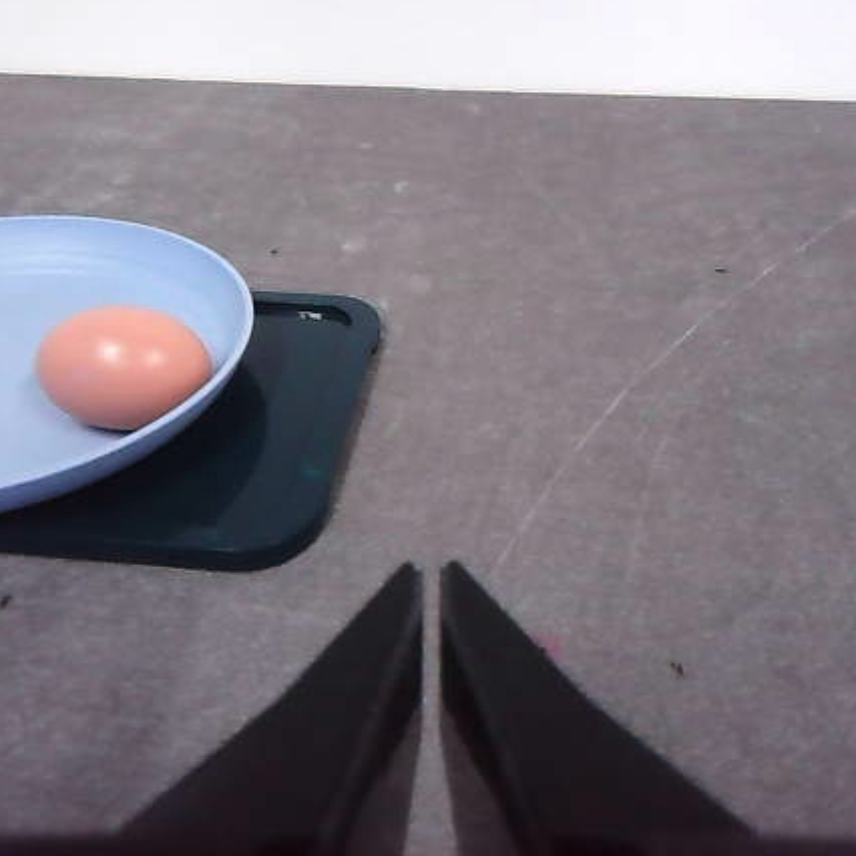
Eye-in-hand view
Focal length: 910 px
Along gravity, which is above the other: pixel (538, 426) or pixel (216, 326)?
Pixel (216, 326).
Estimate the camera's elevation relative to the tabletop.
8 in.
